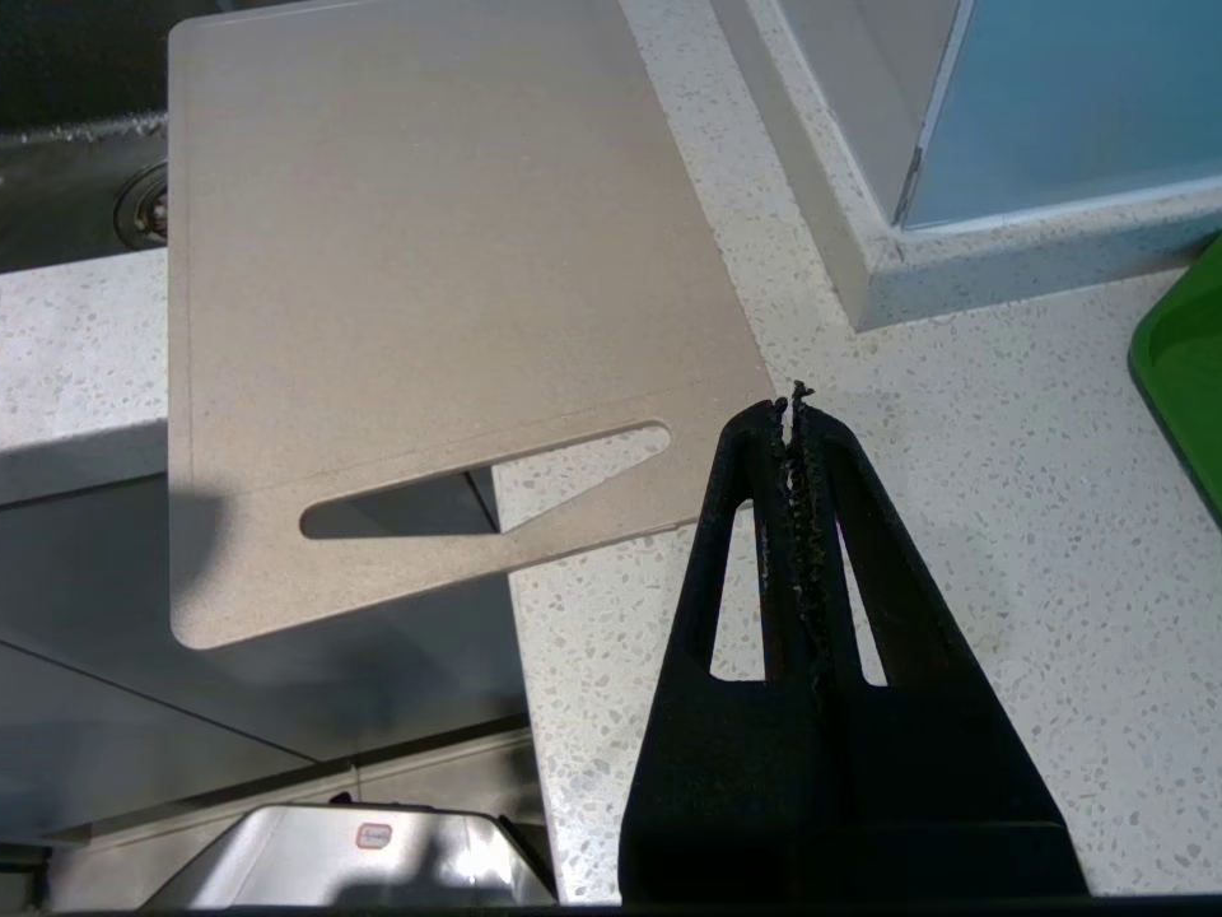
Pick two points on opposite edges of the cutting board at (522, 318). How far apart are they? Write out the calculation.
Actual span ≈ 26.0 cm
Edges: (170, 326), (742, 314)
Span in the image = √((742 - 170)² + (326 - 314)²) = 572 px
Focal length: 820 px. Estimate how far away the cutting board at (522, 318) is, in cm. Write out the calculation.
Depth = focal length × actual span / span in the image = 820 × 26.0 / 572 = 37.3 cm
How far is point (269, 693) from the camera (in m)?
0.74
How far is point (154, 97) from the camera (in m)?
0.76
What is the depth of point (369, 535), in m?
0.33
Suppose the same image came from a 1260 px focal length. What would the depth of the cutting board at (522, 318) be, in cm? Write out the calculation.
Depth = focal length × actual span / span in the image = 1260 × 26.0 / 572 = 57.3 cm
